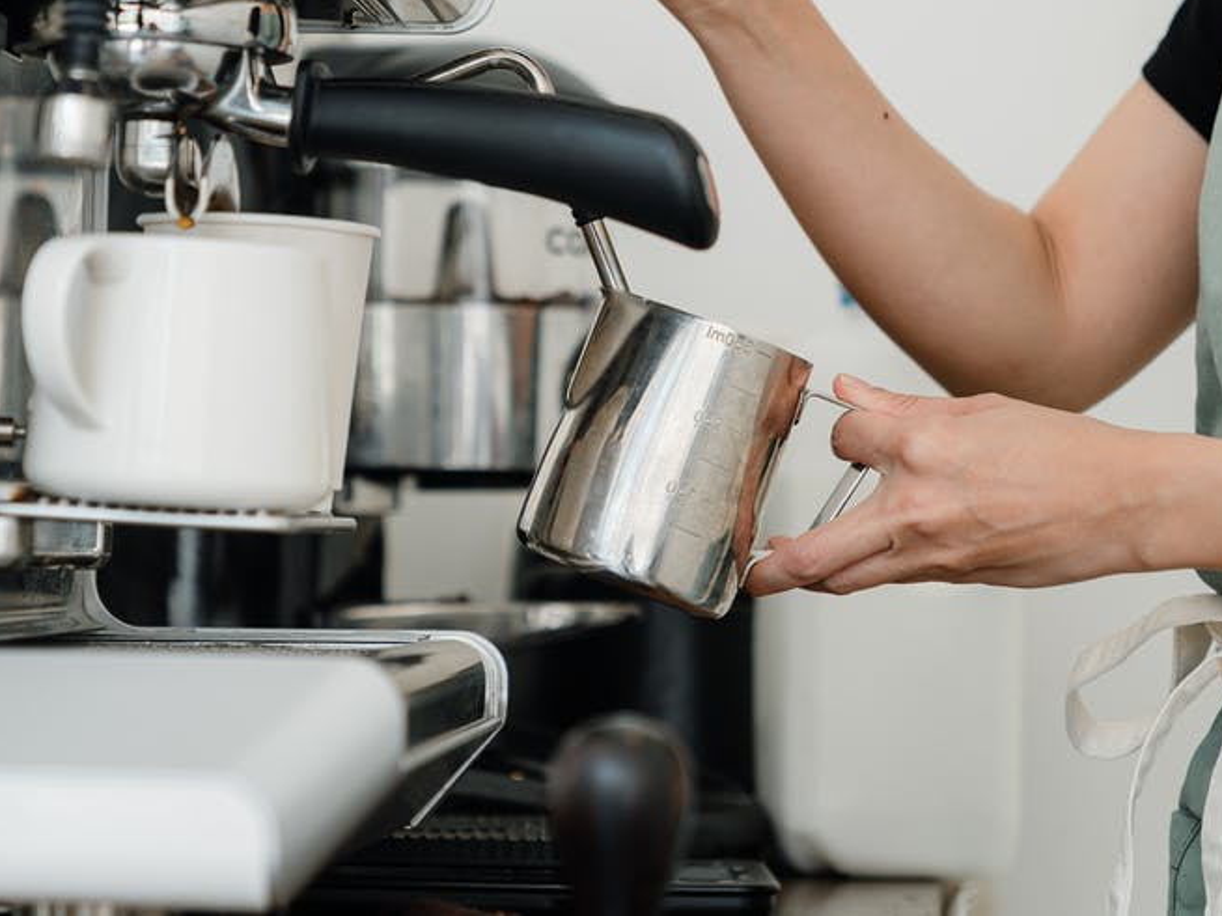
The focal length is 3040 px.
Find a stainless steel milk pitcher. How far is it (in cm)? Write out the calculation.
Position in the image: (666, 456)
Edge pixels: (616, 581), (721, 325)
Apparent size = √((721 − 616)² + (581 − 325)²) = 277 px
Physical size ≈ 9.3 cm
Depth = focal length × physical size ÷ apparent size = 3040 × 9.3 ÷ 277 = 102.1 cm
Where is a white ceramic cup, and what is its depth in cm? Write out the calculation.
Position in the image: (178, 372)
Edge pixels: (23, 325), (325, 418)
Apparent size = √((325 − 23)² + (418 − 325)²) = 316 px
Physical size ≈ 8.7 cm
Depth = focal length × physical size ÷ apparent size = 3040 × 8.7 ÷ 316 = 83.7 cm
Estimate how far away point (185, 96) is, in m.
0.897
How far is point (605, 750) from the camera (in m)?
0.700
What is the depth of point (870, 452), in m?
1.123
